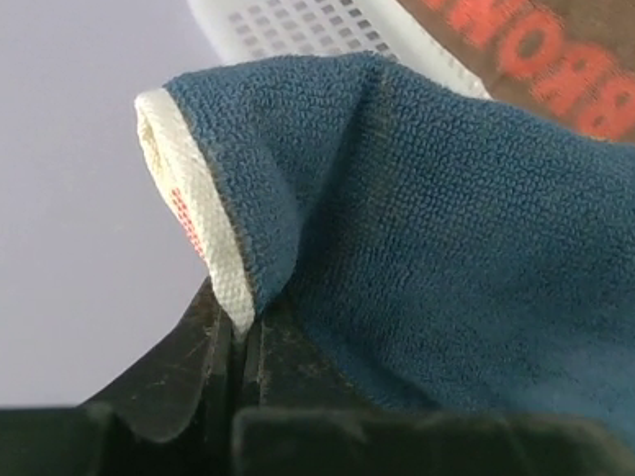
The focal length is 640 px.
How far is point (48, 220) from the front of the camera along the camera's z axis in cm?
31.8

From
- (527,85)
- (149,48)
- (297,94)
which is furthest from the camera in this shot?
(149,48)

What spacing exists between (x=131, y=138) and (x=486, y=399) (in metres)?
0.268

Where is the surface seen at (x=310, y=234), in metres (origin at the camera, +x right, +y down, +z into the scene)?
(-0.002, -0.001, 0.134)

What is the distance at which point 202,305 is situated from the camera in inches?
4.69

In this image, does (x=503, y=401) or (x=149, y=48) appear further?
(x=149, y=48)

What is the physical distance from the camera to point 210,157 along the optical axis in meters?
0.107

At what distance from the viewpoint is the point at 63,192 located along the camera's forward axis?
327 millimetres

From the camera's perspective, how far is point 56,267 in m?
0.308

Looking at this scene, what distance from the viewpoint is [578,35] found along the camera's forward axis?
28.2 cm

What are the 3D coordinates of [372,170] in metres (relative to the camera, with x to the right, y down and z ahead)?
(0.010, -0.014, 0.131)

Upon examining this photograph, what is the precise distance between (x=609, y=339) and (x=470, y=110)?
6.6cm

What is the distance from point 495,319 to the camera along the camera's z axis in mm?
147

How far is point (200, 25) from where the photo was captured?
0.397m

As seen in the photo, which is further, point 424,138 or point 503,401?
point 503,401

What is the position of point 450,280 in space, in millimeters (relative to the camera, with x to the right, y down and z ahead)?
(28, 9, 140)

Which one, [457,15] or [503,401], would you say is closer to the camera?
[503,401]

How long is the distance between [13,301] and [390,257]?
22.4cm

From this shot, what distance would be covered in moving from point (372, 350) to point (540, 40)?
0.209m

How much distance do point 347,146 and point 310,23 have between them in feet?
0.970

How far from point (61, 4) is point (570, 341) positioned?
1.185ft

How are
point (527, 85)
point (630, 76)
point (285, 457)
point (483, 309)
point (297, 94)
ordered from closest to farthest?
point (285, 457) < point (297, 94) < point (483, 309) < point (630, 76) < point (527, 85)

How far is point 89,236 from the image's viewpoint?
0.321 m
